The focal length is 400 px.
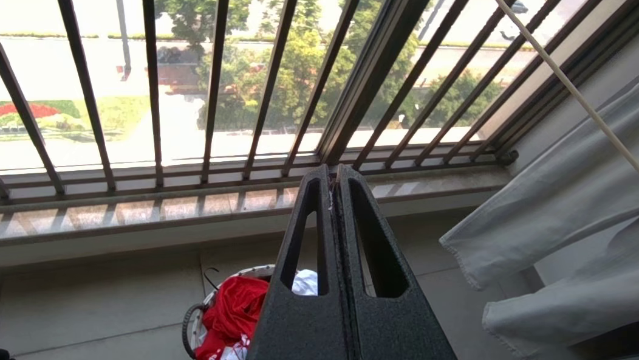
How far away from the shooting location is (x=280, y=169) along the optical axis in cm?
132.9

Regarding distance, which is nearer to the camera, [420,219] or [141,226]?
[141,226]

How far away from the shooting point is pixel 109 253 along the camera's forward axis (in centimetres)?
133.1

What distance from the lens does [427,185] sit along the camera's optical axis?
1555 millimetres

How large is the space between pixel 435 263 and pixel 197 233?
3.258 ft

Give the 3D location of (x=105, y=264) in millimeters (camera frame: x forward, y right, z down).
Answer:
(1309, -744, 292)

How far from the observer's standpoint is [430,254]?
1699 mm

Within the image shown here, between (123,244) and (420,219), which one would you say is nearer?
(123,244)

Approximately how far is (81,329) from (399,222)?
127.0 centimetres

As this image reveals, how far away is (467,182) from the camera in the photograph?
5.362 ft

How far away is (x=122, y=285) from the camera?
50.87 inches

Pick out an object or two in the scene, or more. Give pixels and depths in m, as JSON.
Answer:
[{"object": "garment", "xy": [229, 318], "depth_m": 0.937}]

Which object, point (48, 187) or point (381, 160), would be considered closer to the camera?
point (48, 187)

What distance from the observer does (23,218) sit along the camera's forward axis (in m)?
1.039

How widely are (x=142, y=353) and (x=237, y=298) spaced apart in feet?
1.601

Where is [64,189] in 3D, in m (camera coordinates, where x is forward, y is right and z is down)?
(1.058, -0.717, 0.026)

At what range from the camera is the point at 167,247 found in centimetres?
140.4

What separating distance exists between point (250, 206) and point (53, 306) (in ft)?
2.339
